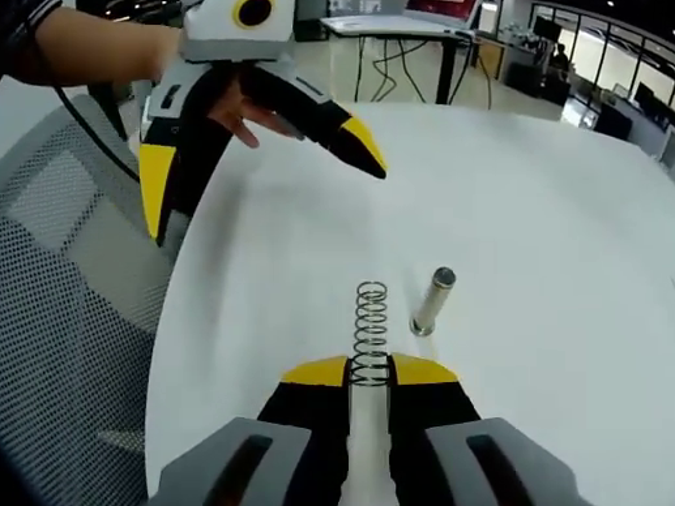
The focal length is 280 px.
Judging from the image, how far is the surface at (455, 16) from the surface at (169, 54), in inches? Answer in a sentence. The vector from the surface at (455, 16) to the surface at (169, 54) has a length of 20.2 inches.
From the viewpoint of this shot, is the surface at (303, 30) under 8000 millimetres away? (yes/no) yes
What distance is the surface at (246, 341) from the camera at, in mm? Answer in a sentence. The distance from the camera to the surface at (246, 341) is 169 millimetres.
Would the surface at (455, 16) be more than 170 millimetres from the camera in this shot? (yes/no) yes
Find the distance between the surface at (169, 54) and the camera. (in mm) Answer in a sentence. Seen from the camera, the surface at (169, 54) lies at a depth of 147 millimetres.
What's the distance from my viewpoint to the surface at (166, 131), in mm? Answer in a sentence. The distance between the lens and the surface at (166, 131) is 117 millimetres.
